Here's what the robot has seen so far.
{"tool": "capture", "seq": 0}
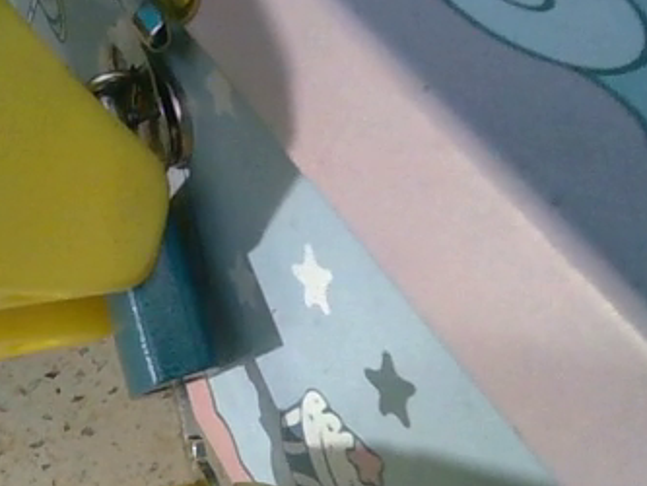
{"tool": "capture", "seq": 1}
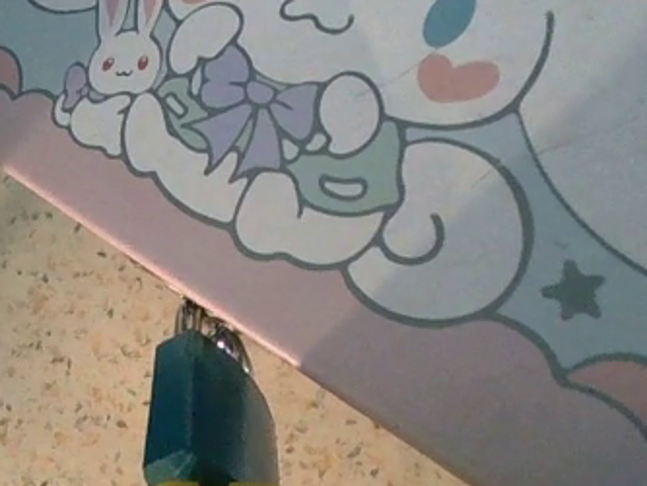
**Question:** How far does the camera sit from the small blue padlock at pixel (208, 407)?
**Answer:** 9.7 centimeters

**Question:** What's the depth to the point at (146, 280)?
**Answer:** 19.1 centimeters

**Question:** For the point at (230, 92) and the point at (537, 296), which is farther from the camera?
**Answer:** the point at (230, 92)

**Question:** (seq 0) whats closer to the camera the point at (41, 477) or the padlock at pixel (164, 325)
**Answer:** the padlock at pixel (164, 325)

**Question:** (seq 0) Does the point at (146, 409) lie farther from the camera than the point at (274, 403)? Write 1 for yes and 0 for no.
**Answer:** 1

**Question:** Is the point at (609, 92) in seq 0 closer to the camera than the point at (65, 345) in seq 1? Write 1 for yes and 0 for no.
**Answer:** 1

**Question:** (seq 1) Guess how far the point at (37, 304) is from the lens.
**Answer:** 20.1 centimeters

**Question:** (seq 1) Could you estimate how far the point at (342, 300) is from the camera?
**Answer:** 9.1 centimeters

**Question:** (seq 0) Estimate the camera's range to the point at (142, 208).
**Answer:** 8.4 centimeters

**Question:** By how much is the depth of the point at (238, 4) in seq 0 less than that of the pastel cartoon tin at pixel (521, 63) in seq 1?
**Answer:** 2.5 centimeters

